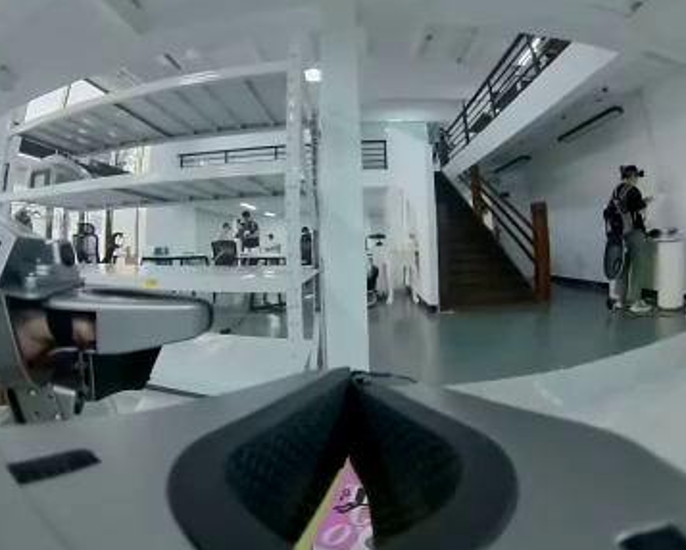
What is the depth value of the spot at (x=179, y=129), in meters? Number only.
1.52
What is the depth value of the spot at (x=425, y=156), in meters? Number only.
3.33
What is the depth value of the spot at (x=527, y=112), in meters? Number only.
3.05
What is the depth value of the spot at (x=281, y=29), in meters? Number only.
1.52
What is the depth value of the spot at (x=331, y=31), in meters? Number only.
1.35
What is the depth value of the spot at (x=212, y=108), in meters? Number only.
1.30
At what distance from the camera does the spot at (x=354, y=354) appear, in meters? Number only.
1.52
